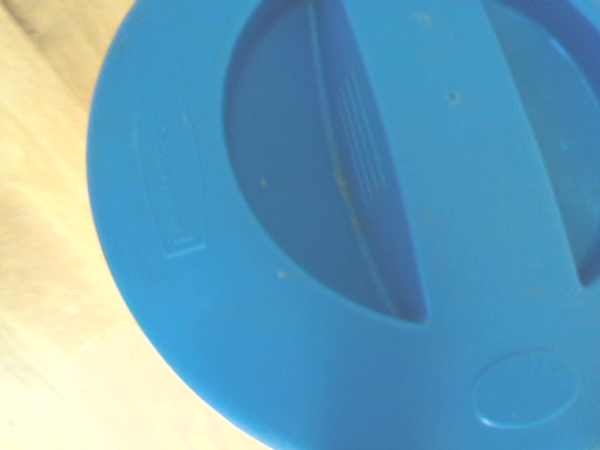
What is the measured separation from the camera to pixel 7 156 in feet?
0.98

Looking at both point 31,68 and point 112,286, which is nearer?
point 31,68

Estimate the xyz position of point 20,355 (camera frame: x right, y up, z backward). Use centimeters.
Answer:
(-17.0, -8.2, -34.7)

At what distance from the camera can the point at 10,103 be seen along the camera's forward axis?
0.29m

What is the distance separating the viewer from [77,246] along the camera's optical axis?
33.0 cm

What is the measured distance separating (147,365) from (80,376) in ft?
0.14

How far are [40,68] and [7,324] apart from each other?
0.15 meters

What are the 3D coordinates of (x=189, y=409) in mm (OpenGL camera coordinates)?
(-79, -133, -403)

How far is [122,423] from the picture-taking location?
39.1 centimetres

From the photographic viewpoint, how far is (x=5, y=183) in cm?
30.5

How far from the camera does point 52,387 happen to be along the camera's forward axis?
1.189ft

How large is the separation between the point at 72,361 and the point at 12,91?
0.554 feet

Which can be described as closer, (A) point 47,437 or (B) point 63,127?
(B) point 63,127

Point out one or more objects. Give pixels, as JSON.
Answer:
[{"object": "blue lid", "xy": [356, 226]}]

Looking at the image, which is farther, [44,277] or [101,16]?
[44,277]

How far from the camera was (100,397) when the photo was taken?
14.83 inches

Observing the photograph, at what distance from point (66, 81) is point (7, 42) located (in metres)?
0.03

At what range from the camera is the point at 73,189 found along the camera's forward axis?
316 millimetres
